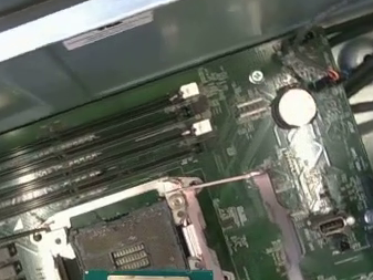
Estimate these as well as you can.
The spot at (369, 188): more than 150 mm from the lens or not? yes
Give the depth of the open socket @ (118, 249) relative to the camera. 242 mm
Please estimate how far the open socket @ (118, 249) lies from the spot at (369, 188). 142 mm
